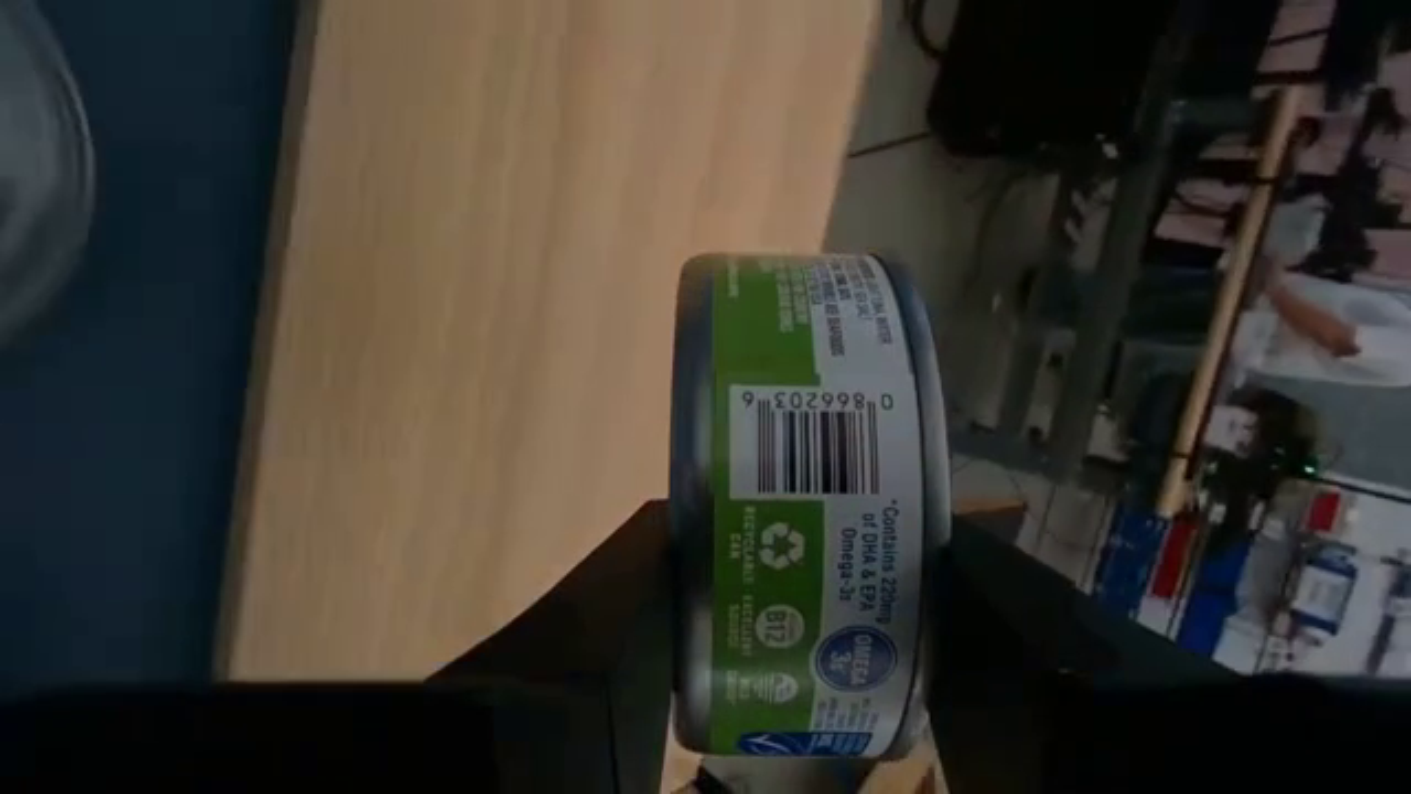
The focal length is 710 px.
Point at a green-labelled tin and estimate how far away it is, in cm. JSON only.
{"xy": [810, 473], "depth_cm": 8.0}
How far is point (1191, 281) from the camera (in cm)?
221.0
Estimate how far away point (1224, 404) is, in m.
2.24
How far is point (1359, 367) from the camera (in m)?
2.18
